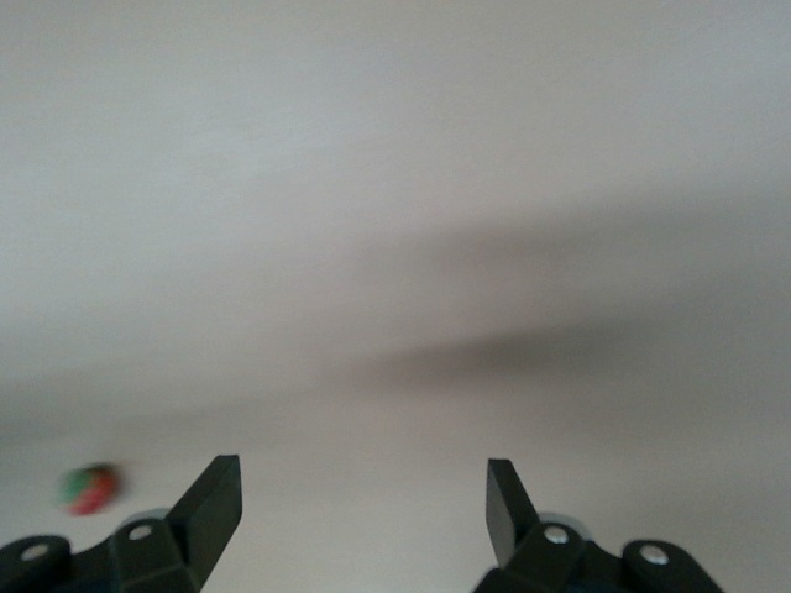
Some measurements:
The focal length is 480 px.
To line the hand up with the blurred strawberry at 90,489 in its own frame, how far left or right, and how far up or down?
left by 8.5 inches, then down by 4.1 inches

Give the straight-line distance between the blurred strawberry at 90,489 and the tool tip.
around 11.8 inches

